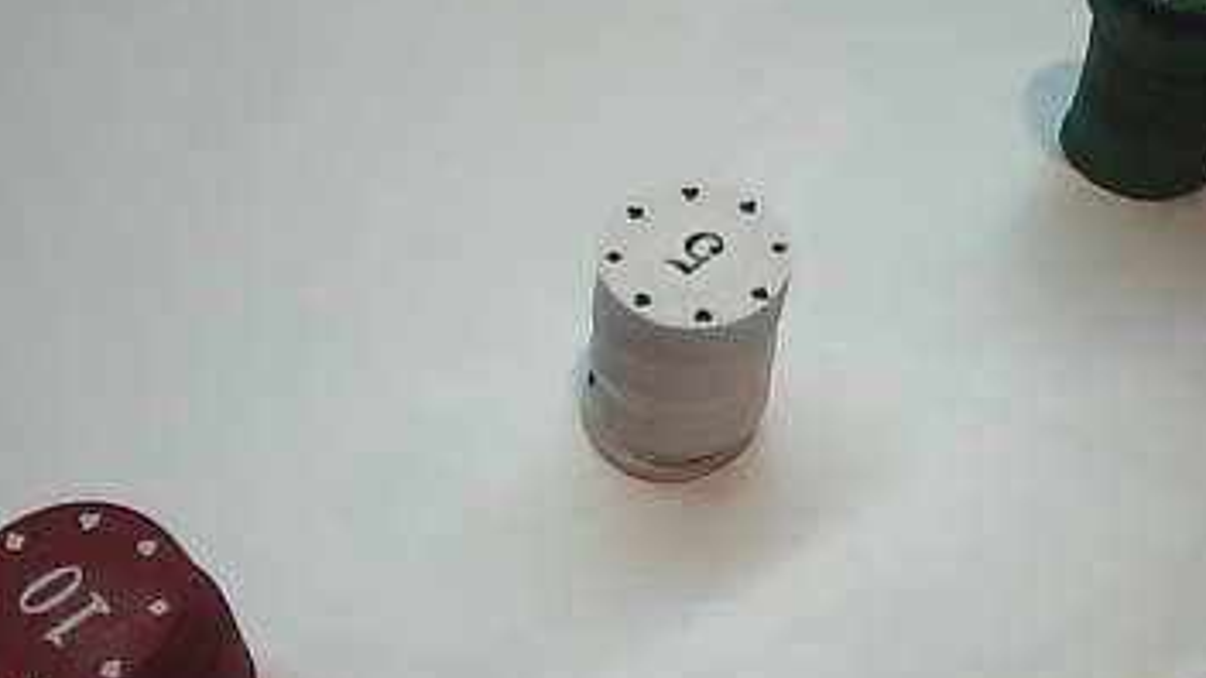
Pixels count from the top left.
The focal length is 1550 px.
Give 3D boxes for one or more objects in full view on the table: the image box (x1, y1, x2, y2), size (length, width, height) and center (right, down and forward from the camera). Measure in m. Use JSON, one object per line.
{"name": "white poker chip stack", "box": [579, 181, 791, 479], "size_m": [0.040, 0.036, 0.053], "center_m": [0.019, 0.003, 0.319]}

